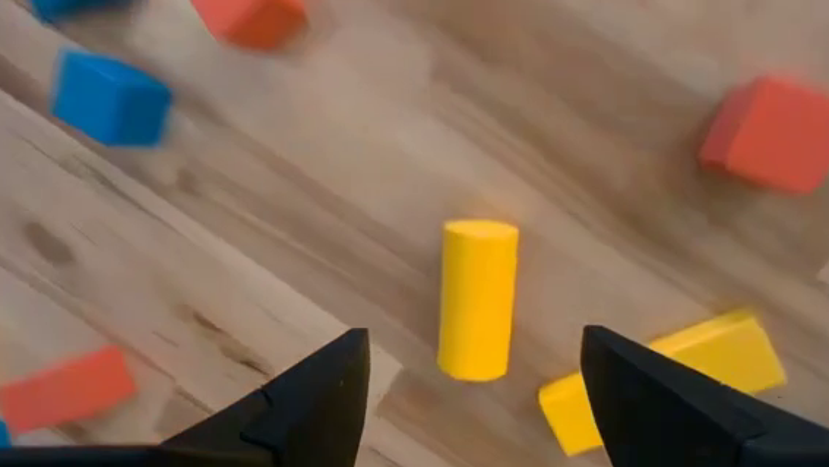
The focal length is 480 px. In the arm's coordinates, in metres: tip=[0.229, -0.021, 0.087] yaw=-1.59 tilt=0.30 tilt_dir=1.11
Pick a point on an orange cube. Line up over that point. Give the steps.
Orange cube: at (782, 125)
Going straight down, the gripper lands at: (520, 264)
Offset right in the picture ~ 0.080 m
Offset up in the picture ~ 0.053 m
Picture right, in the arm's axes = (cos(yaw), sin(yaw)) = (cos(-1.59), sin(-1.59)) = (-0.019, -1.000)
Picture up, in the arm's axes = (-sin(yaw), cos(yaw)) = (1.000, -0.019)
Move = offset right * picture right + offset up * picture up = 0.080 * (-0.019, -1.000) + 0.053 * (1.000, -0.019) = (0.051, -0.081) m
Target = tip + move = (0.229, -0.021) + (0.051, -0.081) = (0.280, -0.102) m
Length of the move = sqrt(0.051**2 + (-0.081)**2) = 0.096 m
Lined up before the move (within 0.02 m)? 0.096 >= 0.02, so no
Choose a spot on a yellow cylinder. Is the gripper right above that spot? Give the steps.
Yellow cylinder: at (480, 240)
Going straight down, the gripper lands at: (520, 264)
Offset right in the picture ~ -0.014 m
Offset up in the picture ~ 0.012 m
Picture right, in the arm's axes = (cos(yaw), sin(yaw)) = (cos(-1.59), sin(-1.59)) = (-0.019, -1.000)
Picture up, in the arm's axes = (-sin(yaw), cos(yaw)) = (1.000, -0.019)
Move = offset right * picture right + offset up * picture up = -0.014 * (-0.019, -1.000) + 0.012 * (1.000, -0.019) = (0.012, 0.014) m
Target = tip + move = (0.229, -0.021) + (0.012, 0.014) = (0.241, -0.007) m
Length of the move = sqrt(0.012**2 + 0.014**2) = 0.018 m
Lined up (within 0.02 m)? 0.018 < 0.02, so yes
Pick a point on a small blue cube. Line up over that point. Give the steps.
Small blue cube: at (113, 101)
Going straight down, the gripper lands at: (520, 264)
Offset right in the picture ~ -0.170 m
Offset up in the picture ~ 0.065 m
Picture right, in the arm's axes = (cos(yaw), sin(yaw)) = (cos(-1.59), sin(-1.59)) = (-0.019, -1.000)
Picture up, in the arm's axes = (-sin(yaw), cos(yaw)) = (1.000, -0.019)
Move = offset right * picture right + offset up * picture up = -0.170 * (-0.019, -1.000) + 0.065 * (1.000, -0.019) = (0.068, 0.169) m
Target = tip + move = (0.229, -0.021) + (0.068, 0.169) = (0.297, 0.148) m
Length of the move = sqrt(0.068**2 + 0.169**2) = 0.182 m
Lined up before the move (within 0.02 m)? 0.182 >= 0.02, so no
